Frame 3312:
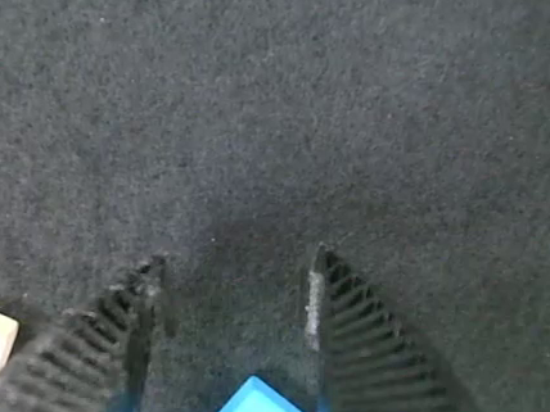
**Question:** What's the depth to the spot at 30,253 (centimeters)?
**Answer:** 13.0 cm

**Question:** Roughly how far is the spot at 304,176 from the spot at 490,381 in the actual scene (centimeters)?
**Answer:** 6.8 cm

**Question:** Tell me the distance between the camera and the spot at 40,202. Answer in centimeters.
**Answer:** 12.8 cm

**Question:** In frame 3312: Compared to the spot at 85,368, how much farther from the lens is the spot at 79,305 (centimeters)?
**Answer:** 4.3 cm

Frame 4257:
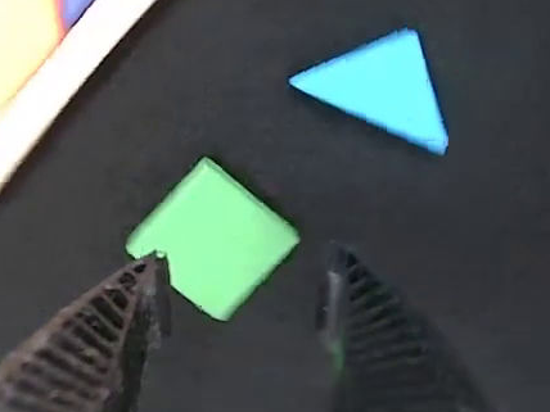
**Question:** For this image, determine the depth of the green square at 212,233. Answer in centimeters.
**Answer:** 16.7 cm

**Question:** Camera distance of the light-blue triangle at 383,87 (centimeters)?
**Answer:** 15.8 cm

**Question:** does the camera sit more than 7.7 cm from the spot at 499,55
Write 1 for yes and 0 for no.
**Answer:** 1

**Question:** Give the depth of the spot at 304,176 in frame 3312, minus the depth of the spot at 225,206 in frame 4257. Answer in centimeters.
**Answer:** -3.2 cm

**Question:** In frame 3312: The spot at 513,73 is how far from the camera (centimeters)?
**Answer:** 13.1 cm

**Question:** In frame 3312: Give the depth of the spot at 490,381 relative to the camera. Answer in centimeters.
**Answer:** 14.5 cm

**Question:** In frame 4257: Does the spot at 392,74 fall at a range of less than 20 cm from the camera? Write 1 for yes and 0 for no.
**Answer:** 1

